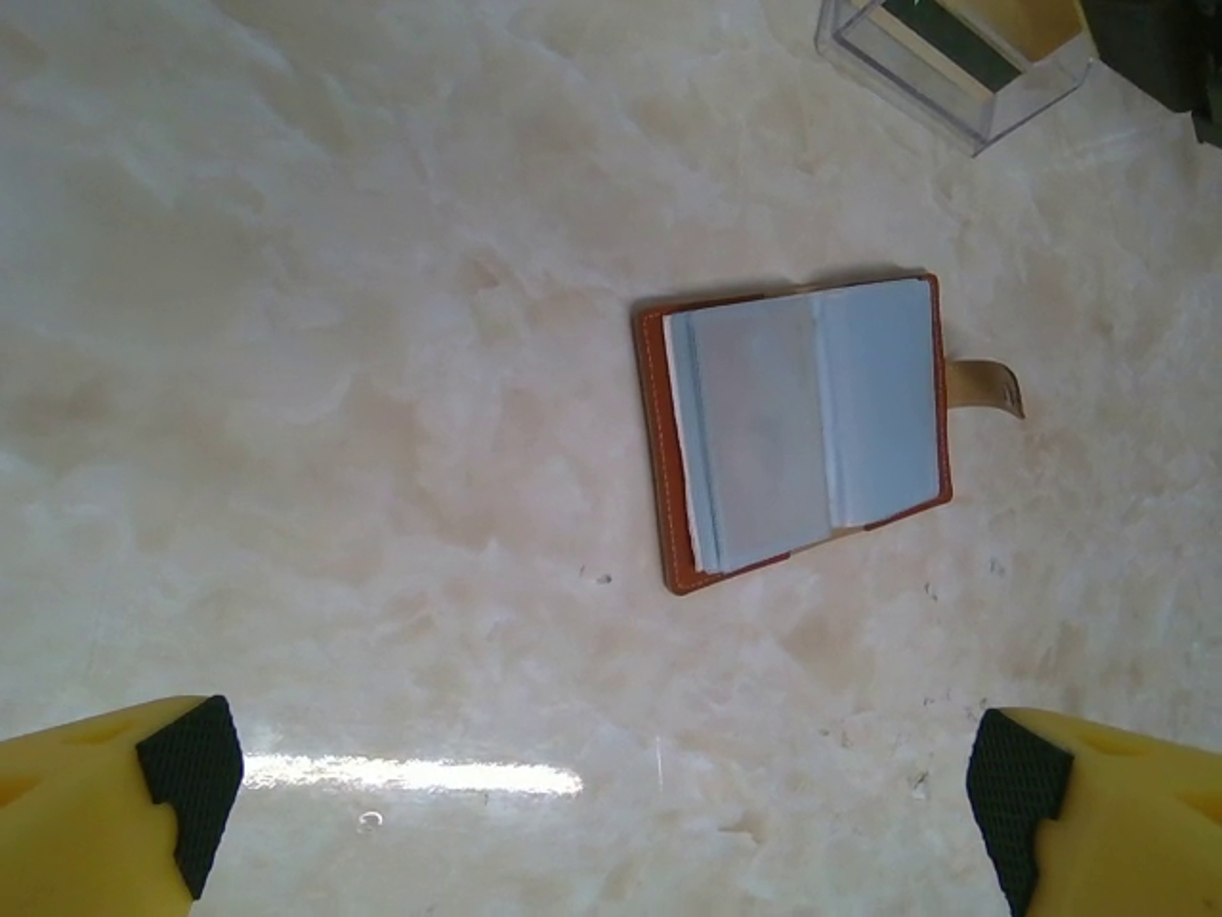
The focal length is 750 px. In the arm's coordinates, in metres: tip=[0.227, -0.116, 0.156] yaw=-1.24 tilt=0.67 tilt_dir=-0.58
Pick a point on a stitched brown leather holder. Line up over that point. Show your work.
Stitched brown leather holder: at (680, 574)
Where the gripper would land: (339, 554)
Gap right in the image ≈ 0.116 m
Gap up in the image ≈ -0.016 m
Image right, in the arm's axes = (cos(yaw), sin(yaw)) = (cos(-1.24), sin(-1.24)) = (0.325, -0.946)
Image up, in the arm's axes = (-sin(yaw), cos(yaw)) = (0.946, 0.325)
Move = gap right * image right + gap up * image up = 0.116 * (0.325, -0.946) + (-0.016) * (0.946, 0.325) = (0.023, -0.115) m
Target = tip + move = (0.227, -0.116) + (0.023, -0.115) = (0.250, -0.231) m
Distance to move = sqrt(0.023^2 + (-0.115)^2) = 0.117 m
Lined up before moving (within 0.02 m)? 0.117 >= 0.02, so no
